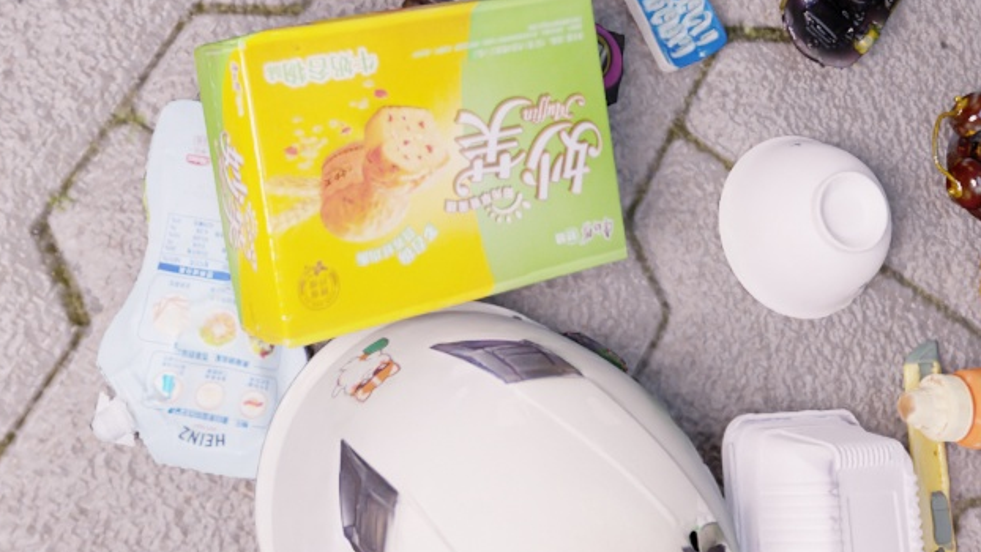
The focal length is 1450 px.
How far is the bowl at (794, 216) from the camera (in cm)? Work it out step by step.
Edge pixels: (802, 136), (802, 319)
Physical size ~ 11.4 cm
Size in pixels = 319 - 136 = 183 px
Depth = focal length * physical size / size in pixels = 1450 * 11.4 / 183 = 90.3 cm
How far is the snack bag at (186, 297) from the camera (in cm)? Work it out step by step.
Edge pixels: (198, 101), (112, 440)
Physical size ~ 18.8 cm
Size in pixels = sqrt((198 - 112)**2 + (440 - 101)**2) = 350 px
Depth = focal length * physical size / size in pixels = 1450 * 18.8 / 350 = 77.9 cm
